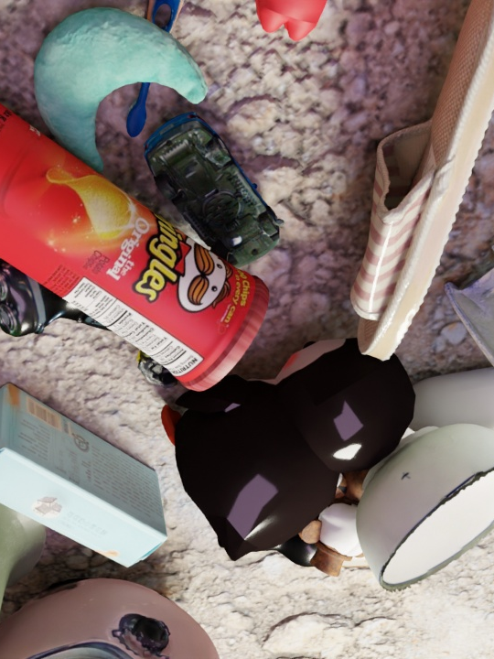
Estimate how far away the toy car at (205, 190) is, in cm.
55.8
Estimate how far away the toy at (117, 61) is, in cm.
50.4
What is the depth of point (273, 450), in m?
0.572
